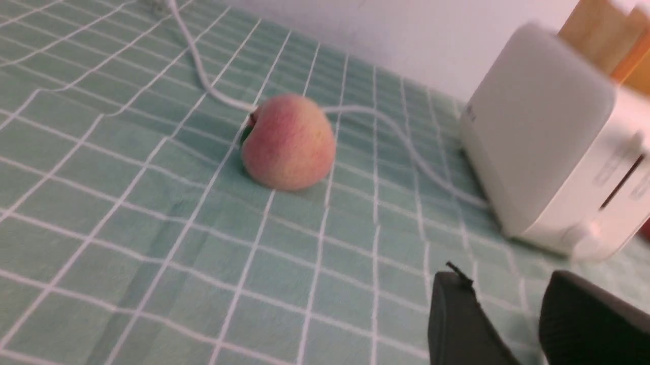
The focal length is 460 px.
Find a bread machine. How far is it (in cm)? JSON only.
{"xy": [543, 142], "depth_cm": 42.9}
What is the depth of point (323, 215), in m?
0.362
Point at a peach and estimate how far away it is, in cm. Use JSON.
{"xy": [288, 142], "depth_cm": 33.5}
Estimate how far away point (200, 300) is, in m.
0.258
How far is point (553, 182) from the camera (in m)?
0.403
